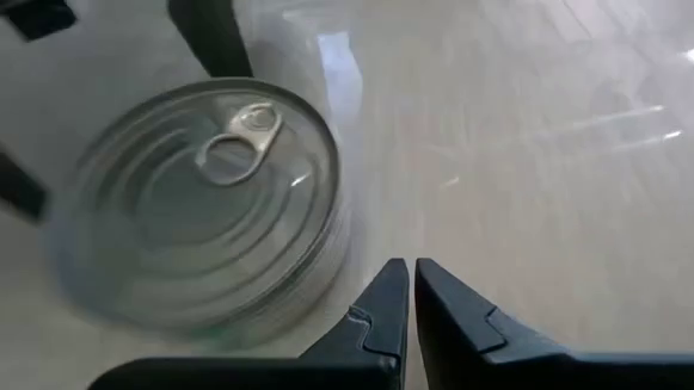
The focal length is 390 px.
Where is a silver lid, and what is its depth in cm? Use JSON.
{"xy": [195, 208], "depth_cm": 11.3}
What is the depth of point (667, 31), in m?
0.183
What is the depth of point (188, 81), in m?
0.185
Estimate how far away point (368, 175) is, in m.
0.151
